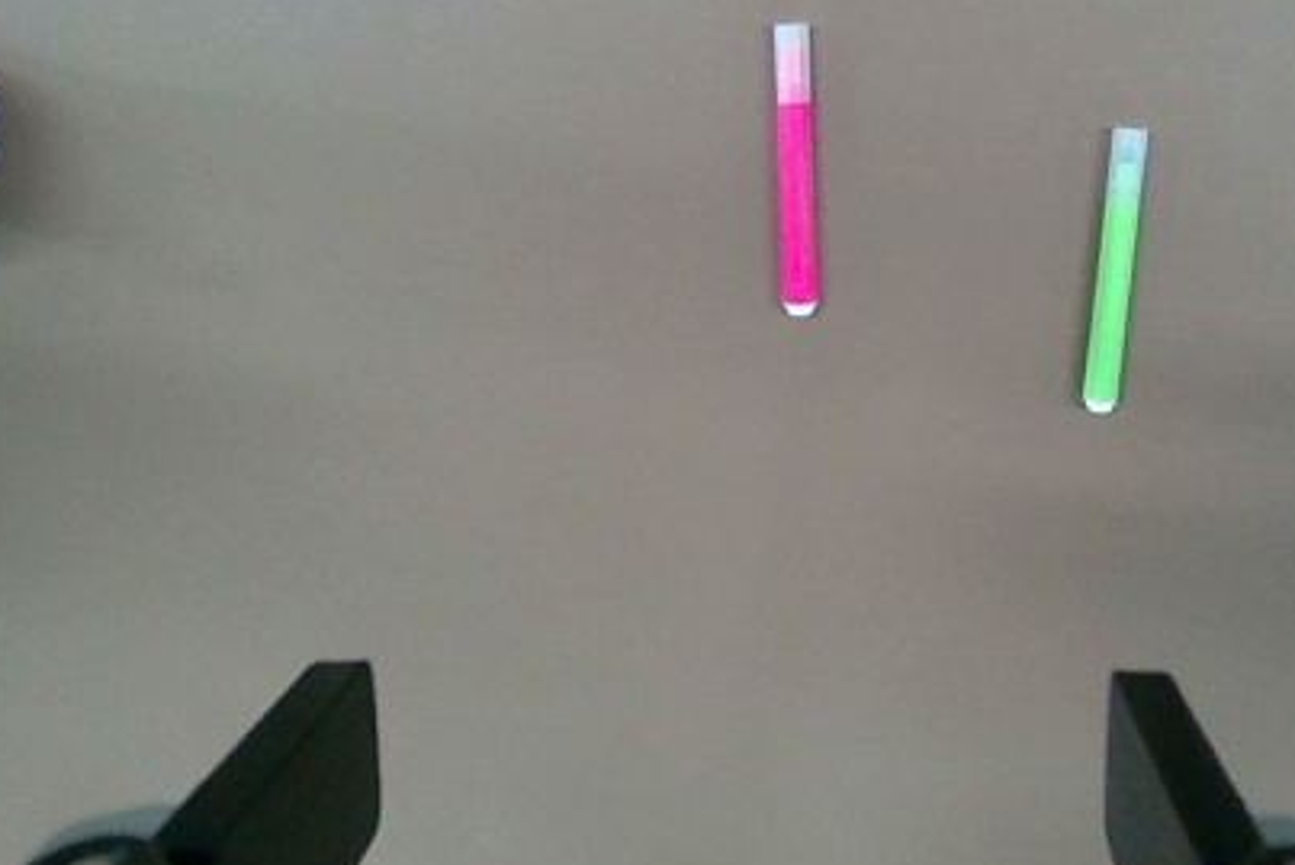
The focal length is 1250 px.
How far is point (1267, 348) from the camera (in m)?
0.58
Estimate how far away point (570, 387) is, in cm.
58.7
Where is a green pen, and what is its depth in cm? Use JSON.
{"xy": [1126, 149], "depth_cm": 55.8}
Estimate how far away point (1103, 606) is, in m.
0.60
